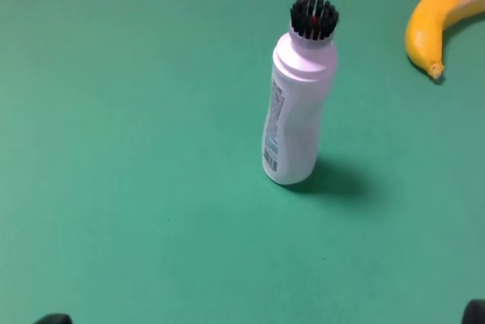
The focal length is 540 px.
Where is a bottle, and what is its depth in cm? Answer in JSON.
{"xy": [305, 55], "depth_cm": 32.5}
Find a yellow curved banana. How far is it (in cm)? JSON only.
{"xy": [432, 17], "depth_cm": 50.0}
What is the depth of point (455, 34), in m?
0.53
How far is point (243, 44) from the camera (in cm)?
51.5
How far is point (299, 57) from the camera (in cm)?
32.6
